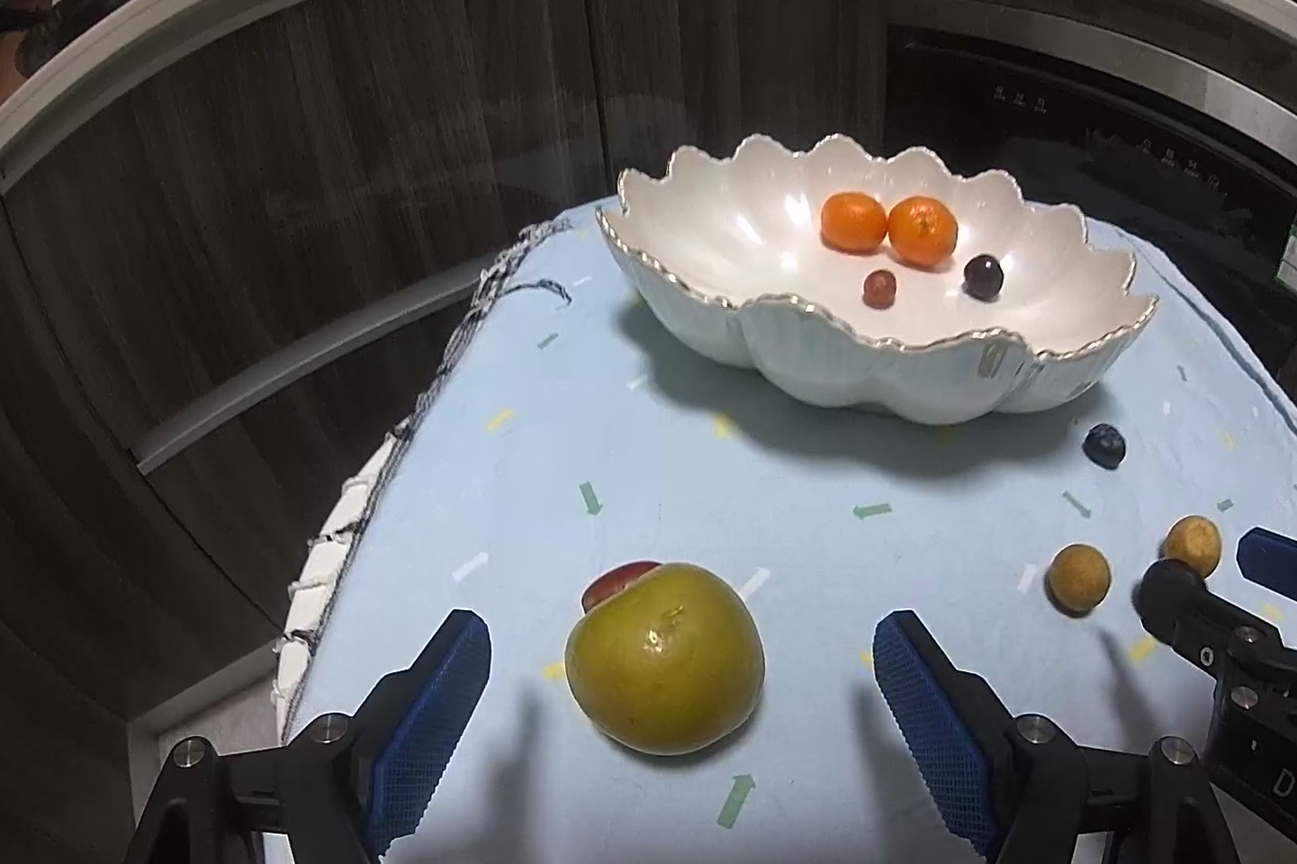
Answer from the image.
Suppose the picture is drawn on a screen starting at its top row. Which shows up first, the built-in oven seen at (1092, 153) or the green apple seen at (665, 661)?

the built-in oven

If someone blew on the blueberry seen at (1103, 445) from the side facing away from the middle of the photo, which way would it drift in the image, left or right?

left

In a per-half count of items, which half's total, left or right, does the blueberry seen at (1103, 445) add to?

right

